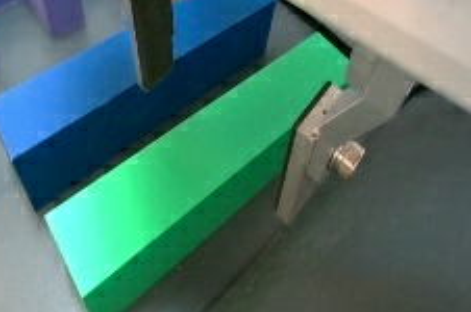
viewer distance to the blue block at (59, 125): 17.3 cm
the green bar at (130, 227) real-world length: 19.7 cm
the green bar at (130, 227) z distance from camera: 15.1 cm
